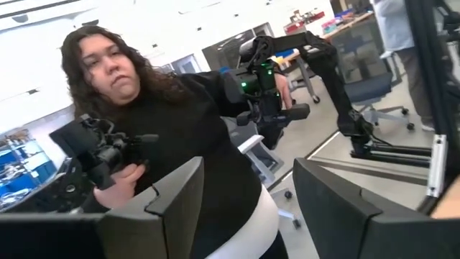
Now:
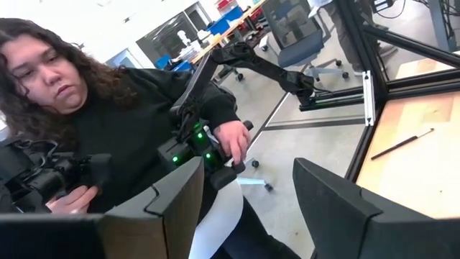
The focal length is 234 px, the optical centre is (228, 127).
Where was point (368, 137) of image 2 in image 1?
[428, 208]
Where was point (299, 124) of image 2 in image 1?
[346, 166]
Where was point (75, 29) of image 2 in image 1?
[154, 30]
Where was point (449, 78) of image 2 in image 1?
out of view
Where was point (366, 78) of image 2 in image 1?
[439, 142]
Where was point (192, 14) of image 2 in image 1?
[260, 33]
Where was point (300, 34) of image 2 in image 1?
[366, 73]
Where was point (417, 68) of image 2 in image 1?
out of view
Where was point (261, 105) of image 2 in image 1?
[308, 136]
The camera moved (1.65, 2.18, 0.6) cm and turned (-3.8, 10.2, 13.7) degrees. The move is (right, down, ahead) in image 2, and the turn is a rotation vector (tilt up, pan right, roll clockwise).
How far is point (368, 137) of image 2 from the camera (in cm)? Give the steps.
Match in image 1: (428, 208)
Lens distortion: small
With the camera's turn undone = (428, 208) rotated by (3.8, -10.2, -13.7) degrees = (373, 144)
Disparity in y = 144 - 137 = 7 px, too small to triangulate
Depth ≈ 60.5 cm
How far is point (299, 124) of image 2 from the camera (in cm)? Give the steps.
Match in image 1: (346, 166)
Lens distortion: small
With the camera's turn undone = (346, 166) rotated by (3.8, -10.2, -13.7) degrees = (301, 126)
Disparity in x = 301 - 299 = 2 px, too small to triangulate
Depth ≈ 237.1 cm
